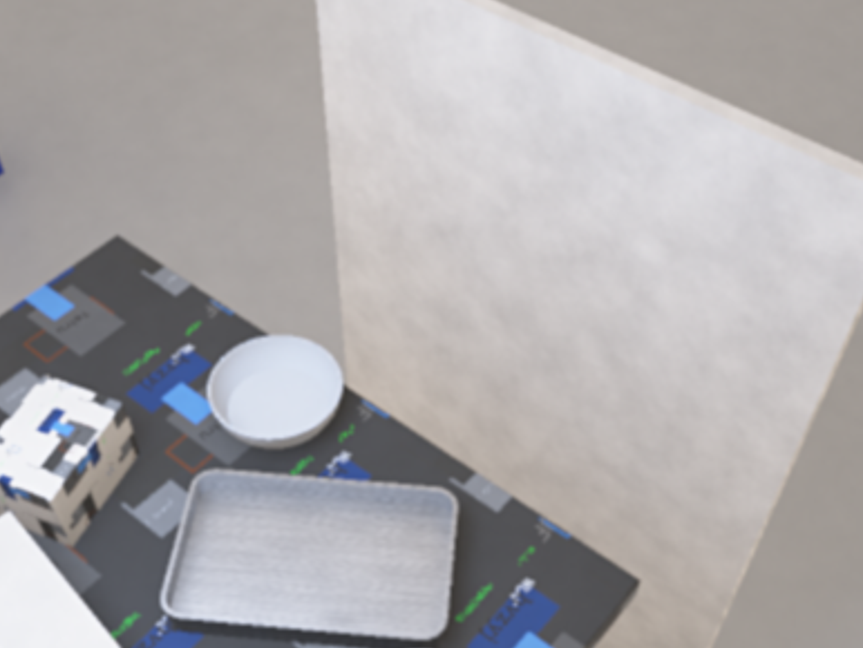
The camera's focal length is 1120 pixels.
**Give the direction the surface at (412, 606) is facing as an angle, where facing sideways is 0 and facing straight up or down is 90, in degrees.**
About 90°.

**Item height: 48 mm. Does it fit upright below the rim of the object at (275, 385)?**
No.

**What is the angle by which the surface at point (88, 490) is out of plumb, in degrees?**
About 0°.

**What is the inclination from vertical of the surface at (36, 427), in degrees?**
About 90°.

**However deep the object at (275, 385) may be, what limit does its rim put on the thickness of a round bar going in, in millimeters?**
About 121 mm.

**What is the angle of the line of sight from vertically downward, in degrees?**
About 43°.

